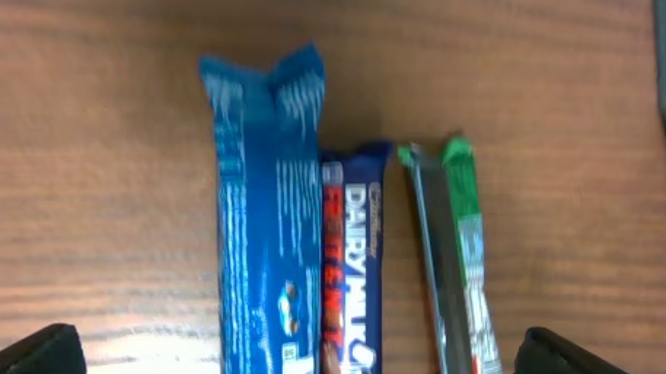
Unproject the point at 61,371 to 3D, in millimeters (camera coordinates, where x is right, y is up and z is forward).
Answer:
(-51, -35, 85)

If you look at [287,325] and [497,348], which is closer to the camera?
[287,325]

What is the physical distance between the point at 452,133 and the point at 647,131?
4.63 inches

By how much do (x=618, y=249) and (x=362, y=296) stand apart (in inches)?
6.14

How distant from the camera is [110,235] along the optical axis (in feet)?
0.704

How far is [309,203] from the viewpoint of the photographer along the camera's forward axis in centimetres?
19.8

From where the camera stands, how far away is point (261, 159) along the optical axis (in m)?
0.190

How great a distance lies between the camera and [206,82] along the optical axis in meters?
0.204

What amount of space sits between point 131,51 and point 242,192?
92 mm

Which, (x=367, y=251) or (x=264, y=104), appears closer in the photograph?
(x=264, y=104)

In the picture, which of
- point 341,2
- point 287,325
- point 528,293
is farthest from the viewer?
point 528,293

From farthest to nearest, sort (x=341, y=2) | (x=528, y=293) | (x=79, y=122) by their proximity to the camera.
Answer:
1. (x=528, y=293)
2. (x=341, y=2)
3. (x=79, y=122)

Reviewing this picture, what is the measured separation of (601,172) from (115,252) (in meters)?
0.259

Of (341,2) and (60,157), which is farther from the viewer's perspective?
(341,2)

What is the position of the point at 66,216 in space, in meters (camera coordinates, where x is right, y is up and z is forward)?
(-0.124, -0.014, 0.210)

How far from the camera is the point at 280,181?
0.626 feet

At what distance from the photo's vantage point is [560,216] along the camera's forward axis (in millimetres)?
267

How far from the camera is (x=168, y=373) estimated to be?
22.1 centimetres

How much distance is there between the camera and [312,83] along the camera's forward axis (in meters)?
0.208

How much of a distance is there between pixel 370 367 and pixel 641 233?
0.574 feet

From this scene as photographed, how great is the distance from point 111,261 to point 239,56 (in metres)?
0.116

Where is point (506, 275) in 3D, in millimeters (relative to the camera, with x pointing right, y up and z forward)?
(92, -47, 260)

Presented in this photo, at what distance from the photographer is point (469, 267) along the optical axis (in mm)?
231
